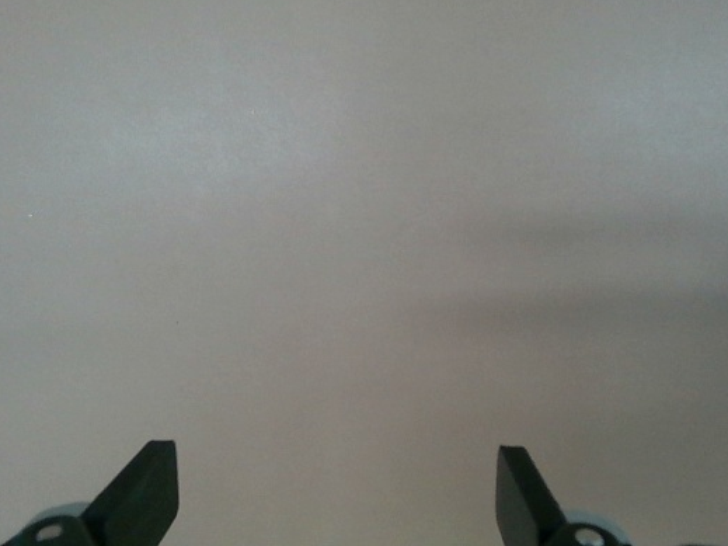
(1) Estimate the true distance between point column 455, row 437 and point column 58, row 348. A rough figure will do.
Solution: approx 48 cm
(2) Say the depth of point column 58, row 348. A rough figure will do.
Solution: Point column 58, row 348 sits about 65 cm away.
(3) Can you estimate how far point column 385, row 243 is from point column 42, row 403? A rough figure will do.
Solution: ~46 cm
(4) Could you check if point column 21, row 308 is closer to the camera than 27 cm? Reply YES or NO.
Solution: NO
(5) camera to point column 42, row 403 distance pls
A rough figure will do.
Solution: About 66 cm.
(6) Point column 385, row 243 — depth? A rough figure will do.
Solution: I'd estimate 61 cm.
(7) What's the depth of point column 365, row 296 in this frame? A rough figure will do.
Solution: It's 62 cm away.
(8) Give the depth of point column 424, row 331 relative to the camera. A rough figure will do.
Solution: Depth: 63 cm.
